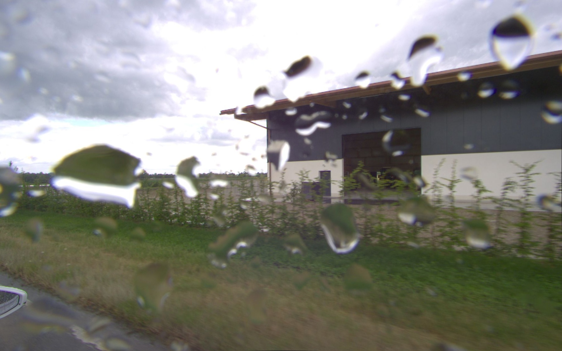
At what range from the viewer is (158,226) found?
1026 centimetres

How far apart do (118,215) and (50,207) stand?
654cm

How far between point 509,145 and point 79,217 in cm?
2462

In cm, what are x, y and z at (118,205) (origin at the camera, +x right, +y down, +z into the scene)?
(-700, 101, 1233)

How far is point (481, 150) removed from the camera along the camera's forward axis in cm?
1901

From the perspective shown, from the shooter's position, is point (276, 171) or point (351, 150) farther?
point (351, 150)

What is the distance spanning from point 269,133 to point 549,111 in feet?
66.0

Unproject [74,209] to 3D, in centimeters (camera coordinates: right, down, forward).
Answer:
(-1031, 138, 1435)

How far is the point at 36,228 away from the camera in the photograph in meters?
10.5

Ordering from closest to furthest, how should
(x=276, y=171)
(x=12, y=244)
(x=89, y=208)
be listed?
1. (x=12, y=244)
2. (x=89, y=208)
3. (x=276, y=171)

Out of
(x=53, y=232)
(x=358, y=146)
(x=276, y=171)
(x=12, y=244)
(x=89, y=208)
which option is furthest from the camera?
(x=358, y=146)

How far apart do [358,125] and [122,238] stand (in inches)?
745

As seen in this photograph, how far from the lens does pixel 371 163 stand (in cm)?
4423

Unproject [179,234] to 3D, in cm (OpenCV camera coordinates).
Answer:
(-326, 165, 918)

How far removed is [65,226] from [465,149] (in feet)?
75.2

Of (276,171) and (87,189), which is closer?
(87,189)

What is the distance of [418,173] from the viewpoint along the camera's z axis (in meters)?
33.0

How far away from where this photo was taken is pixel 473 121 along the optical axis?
62.9 feet

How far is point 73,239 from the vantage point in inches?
330

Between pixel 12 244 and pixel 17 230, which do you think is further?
pixel 17 230

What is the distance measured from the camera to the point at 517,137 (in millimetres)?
17994

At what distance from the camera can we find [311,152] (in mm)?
25365

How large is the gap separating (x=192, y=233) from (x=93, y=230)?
4.40 m
